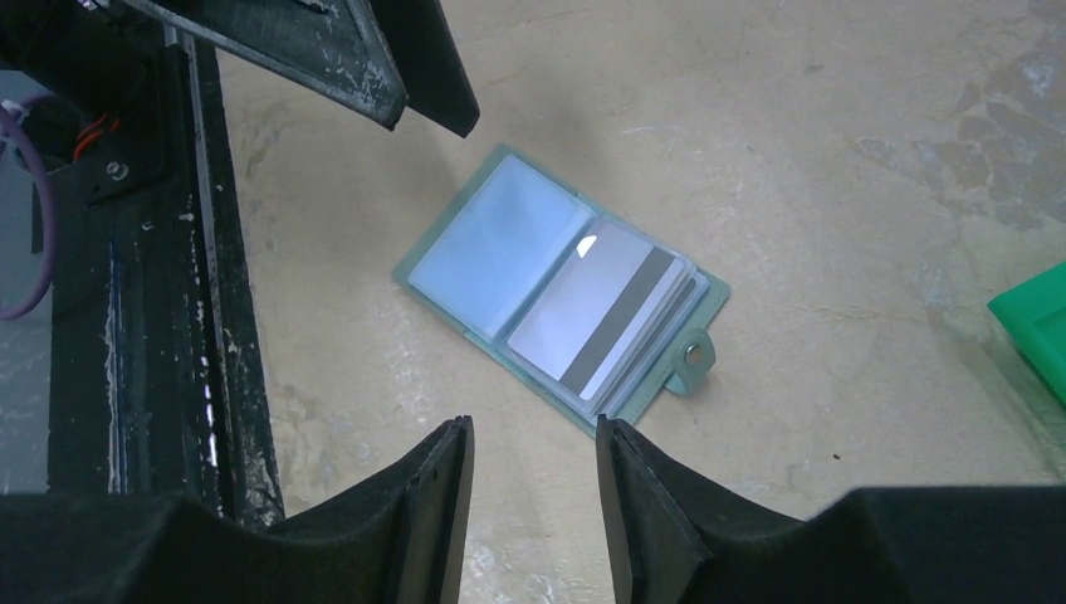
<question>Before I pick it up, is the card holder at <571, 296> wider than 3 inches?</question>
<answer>Yep.</answer>
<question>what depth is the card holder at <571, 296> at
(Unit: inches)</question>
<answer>11.3</answer>
